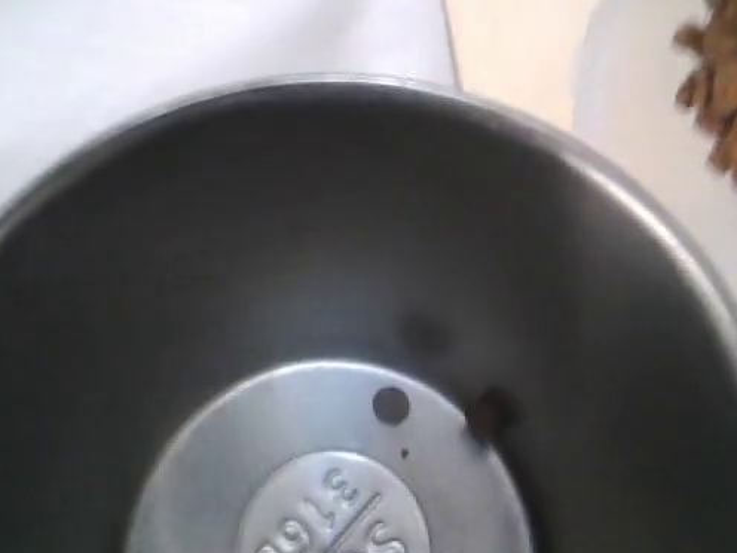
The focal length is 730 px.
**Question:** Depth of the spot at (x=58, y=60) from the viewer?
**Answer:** approx. 406 mm

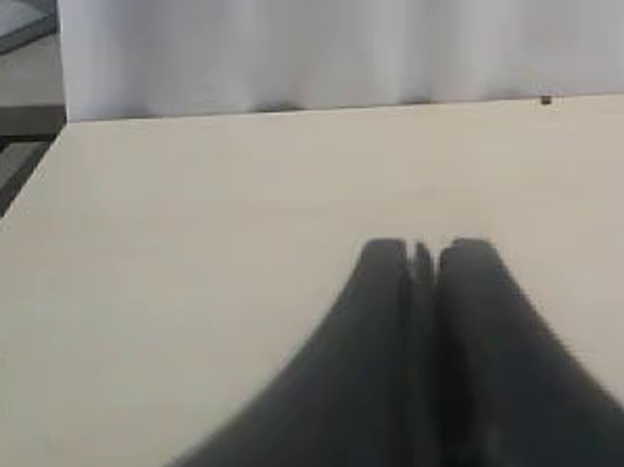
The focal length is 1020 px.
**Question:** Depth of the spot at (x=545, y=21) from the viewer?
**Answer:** approx. 652 mm

